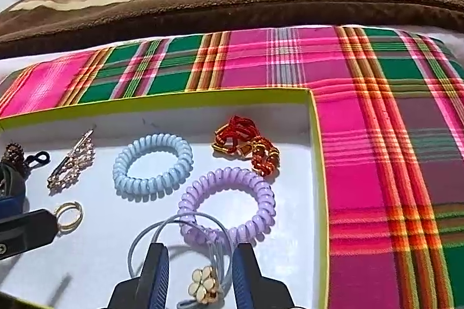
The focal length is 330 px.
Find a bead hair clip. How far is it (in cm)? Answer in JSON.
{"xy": [71, 160], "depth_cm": 23.8}
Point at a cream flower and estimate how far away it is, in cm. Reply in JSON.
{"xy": [205, 284], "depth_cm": 14.4}
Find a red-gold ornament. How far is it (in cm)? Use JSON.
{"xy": [245, 144], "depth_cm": 20.4}
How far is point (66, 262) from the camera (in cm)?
18.2
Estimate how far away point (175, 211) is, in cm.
19.1
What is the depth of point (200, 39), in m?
0.33
